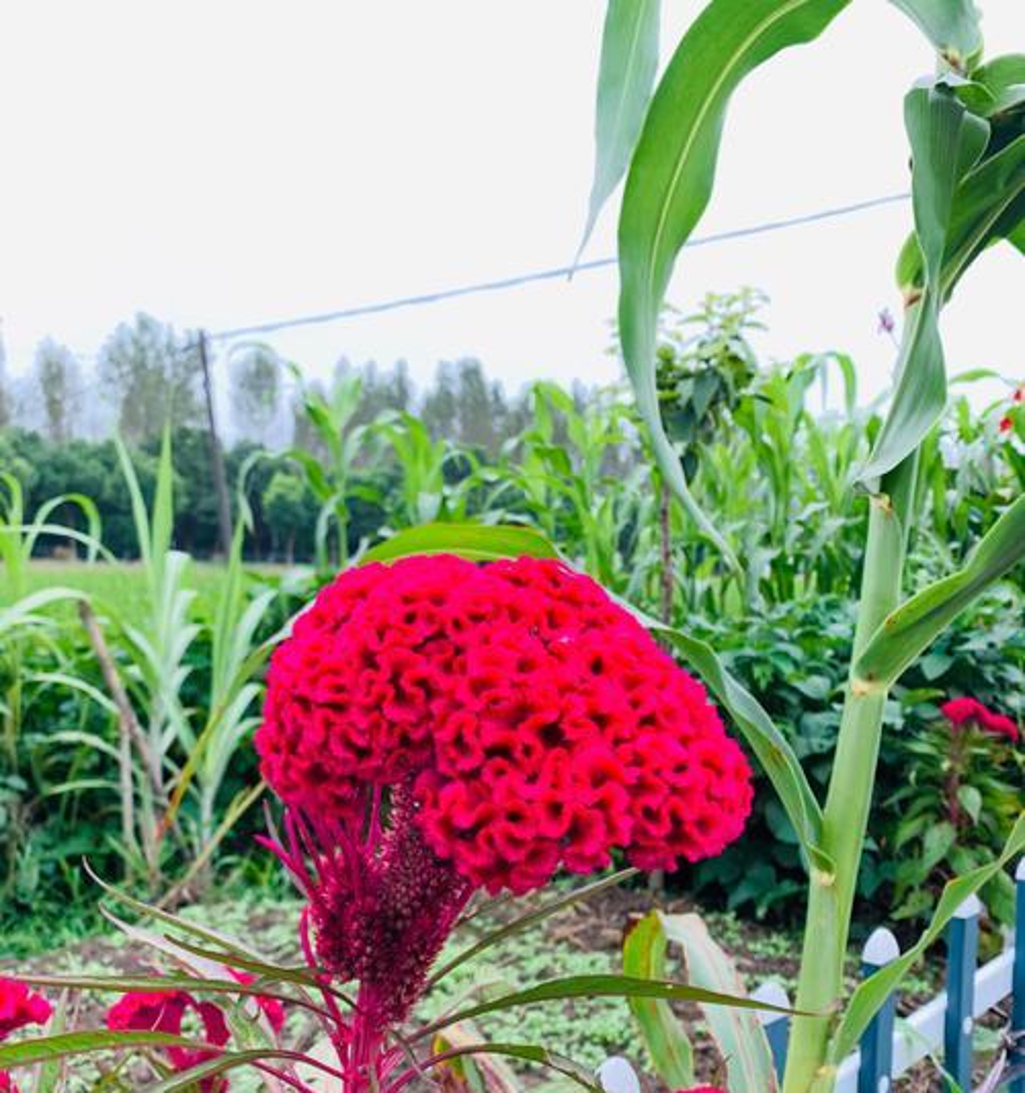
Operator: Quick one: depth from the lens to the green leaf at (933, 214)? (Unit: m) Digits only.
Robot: 1.208
